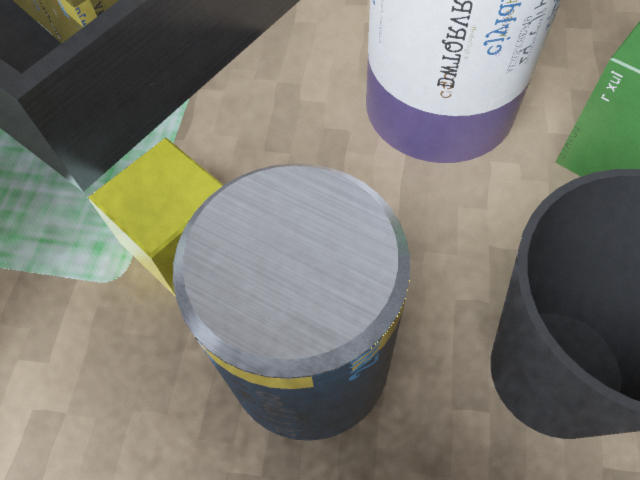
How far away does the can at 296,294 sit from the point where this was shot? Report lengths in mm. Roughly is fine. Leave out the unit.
173
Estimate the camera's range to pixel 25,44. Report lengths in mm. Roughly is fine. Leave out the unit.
380
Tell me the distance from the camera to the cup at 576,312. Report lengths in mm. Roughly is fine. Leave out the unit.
273
